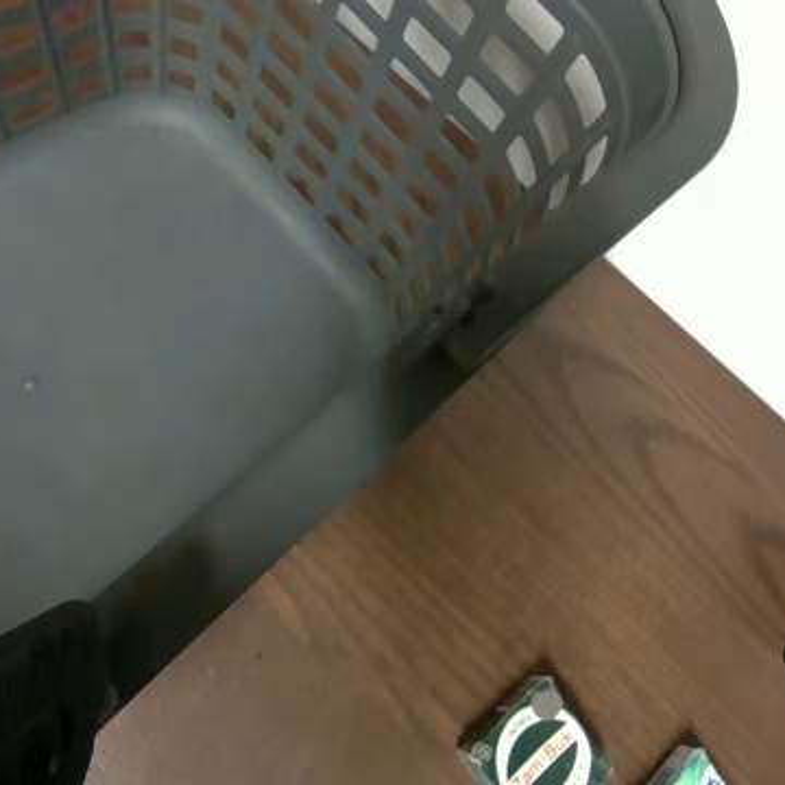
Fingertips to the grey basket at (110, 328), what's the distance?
329 mm

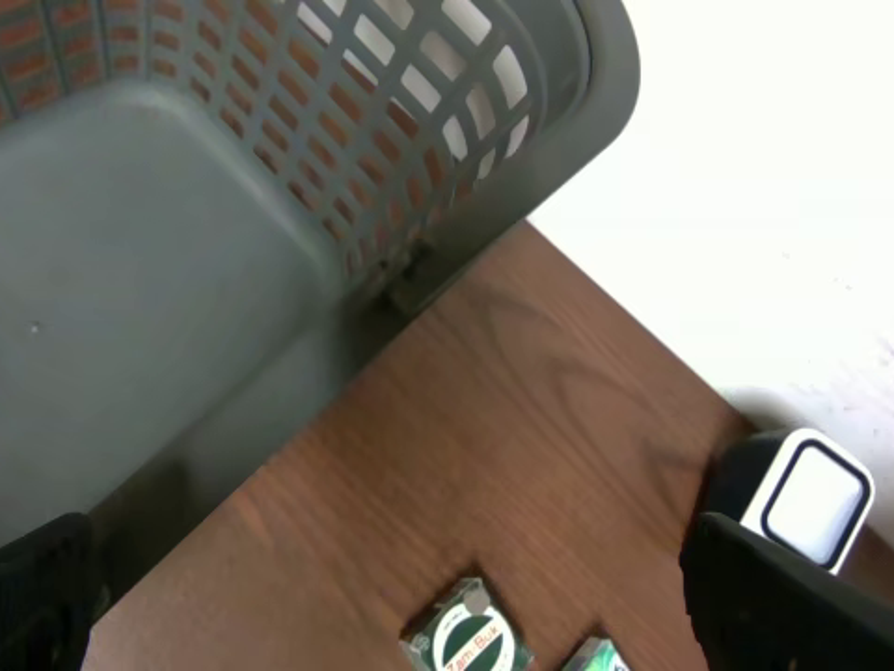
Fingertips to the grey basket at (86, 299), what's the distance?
325 mm

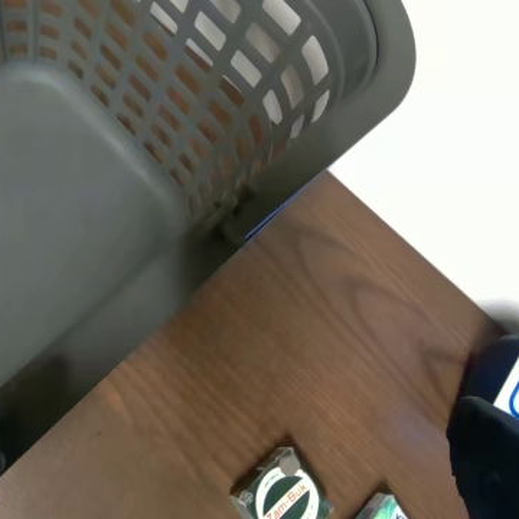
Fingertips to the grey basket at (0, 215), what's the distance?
329 mm

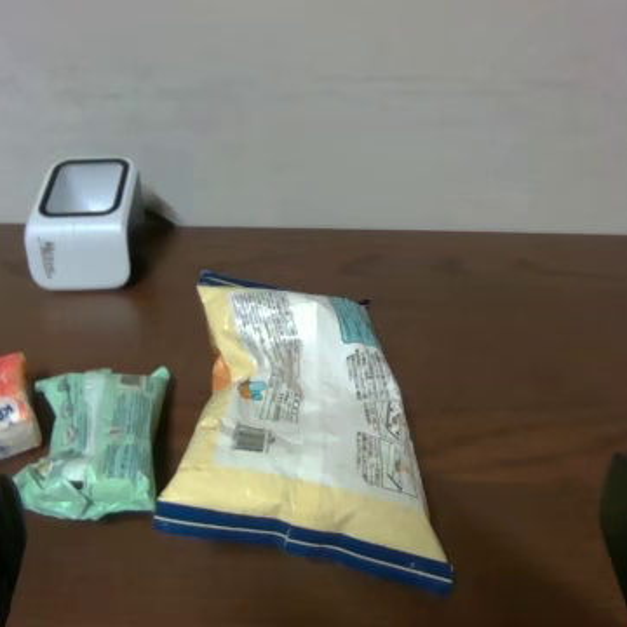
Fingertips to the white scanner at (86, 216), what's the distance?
444 mm

